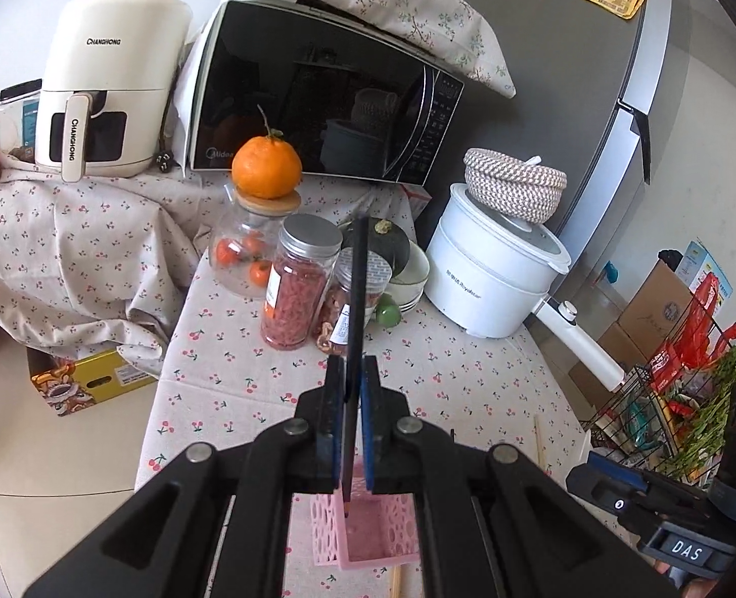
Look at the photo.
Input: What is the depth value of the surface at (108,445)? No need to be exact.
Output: 0.38 meters.
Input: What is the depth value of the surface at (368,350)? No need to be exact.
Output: 0.39 meters.
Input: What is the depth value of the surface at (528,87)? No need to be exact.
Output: 0.52 meters.
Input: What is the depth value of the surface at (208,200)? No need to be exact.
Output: 0.41 meters.
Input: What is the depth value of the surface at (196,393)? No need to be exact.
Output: 0.26 meters.
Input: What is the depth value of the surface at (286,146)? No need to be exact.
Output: 0.31 meters.
